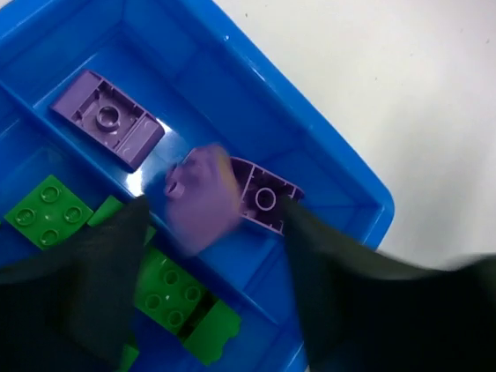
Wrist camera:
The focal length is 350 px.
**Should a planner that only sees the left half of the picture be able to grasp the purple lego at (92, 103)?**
Yes

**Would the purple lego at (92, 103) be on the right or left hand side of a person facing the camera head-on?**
Right

